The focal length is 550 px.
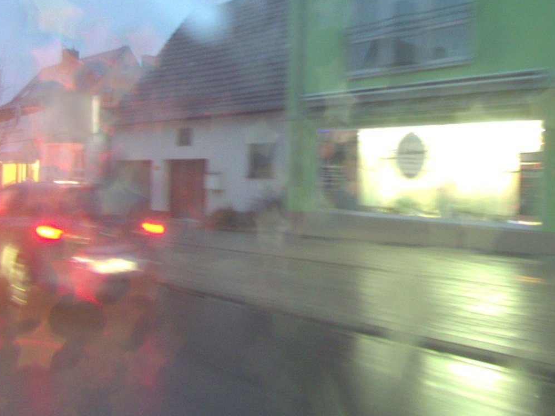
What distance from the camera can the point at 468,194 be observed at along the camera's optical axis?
1058 cm

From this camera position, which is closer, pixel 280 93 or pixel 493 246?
pixel 493 246

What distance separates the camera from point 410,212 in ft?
37.9

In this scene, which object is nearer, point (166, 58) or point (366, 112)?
point (366, 112)

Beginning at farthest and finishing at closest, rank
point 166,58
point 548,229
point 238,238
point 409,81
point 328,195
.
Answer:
point 166,58 → point 238,238 → point 328,195 → point 409,81 → point 548,229

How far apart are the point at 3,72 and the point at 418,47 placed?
1751 cm

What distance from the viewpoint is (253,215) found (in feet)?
49.1

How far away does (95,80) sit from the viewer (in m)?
47.3

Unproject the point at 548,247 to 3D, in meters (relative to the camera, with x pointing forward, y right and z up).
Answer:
(9.17, 4.58, -0.66)

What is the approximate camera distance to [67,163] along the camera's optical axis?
2509 cm

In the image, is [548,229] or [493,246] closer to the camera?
[548,229]

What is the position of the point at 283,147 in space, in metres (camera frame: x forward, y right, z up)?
(15.51, 0.19, 1.67)

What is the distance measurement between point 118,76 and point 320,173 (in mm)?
39094

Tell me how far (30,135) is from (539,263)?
27347 mm

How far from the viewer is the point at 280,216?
48.6 ft

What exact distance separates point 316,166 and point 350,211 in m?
1.39

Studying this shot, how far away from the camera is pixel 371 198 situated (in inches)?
471

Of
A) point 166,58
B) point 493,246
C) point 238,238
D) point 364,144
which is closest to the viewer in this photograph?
point 493,246

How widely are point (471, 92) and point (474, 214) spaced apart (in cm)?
225

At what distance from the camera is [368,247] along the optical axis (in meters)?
11.7

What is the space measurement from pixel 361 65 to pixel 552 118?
4.38m

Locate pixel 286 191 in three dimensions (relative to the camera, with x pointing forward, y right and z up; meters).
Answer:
(13.72, 0.25, 0.41)

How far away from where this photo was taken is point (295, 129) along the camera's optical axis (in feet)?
43.9
